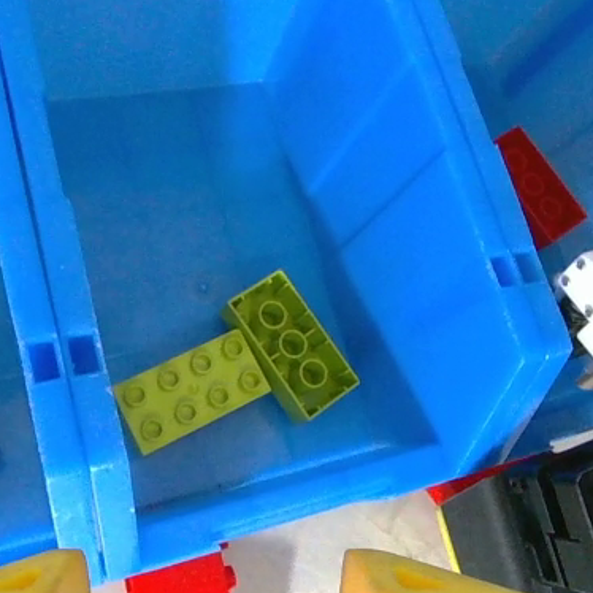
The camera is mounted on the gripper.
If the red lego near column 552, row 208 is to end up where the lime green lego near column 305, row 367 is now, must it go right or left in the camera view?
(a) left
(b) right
a
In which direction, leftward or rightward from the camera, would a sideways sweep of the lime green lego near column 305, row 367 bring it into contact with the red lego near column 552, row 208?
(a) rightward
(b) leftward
a
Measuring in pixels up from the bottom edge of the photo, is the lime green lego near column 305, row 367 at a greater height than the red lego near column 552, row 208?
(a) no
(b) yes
a
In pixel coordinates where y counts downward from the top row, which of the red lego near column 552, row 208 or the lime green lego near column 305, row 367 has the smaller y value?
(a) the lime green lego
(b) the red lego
b
